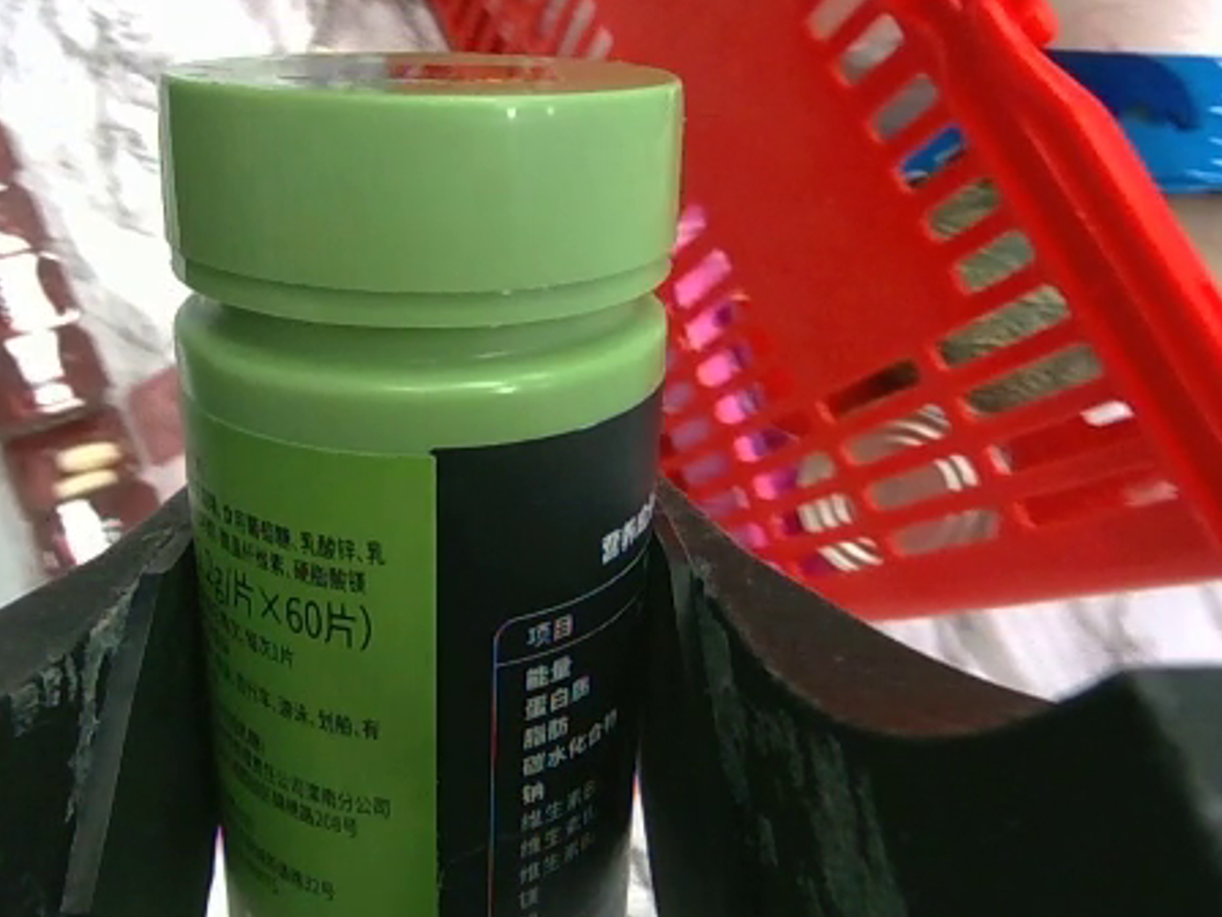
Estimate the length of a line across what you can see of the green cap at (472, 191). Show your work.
Real size ≈ 4.5 cm
Opposite edges: (167, 191), (677, 191)
Apparent size = 677 − 167 = 510 px
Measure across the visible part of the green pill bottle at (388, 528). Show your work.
Real size ≈ 4.3 cm
Opposite edges: (197, 528), (647, 528)
Apparent size = 647 − 197 = 450 px
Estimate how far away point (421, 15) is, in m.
0.501
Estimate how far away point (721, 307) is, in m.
0.367
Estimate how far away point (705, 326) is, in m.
0.377
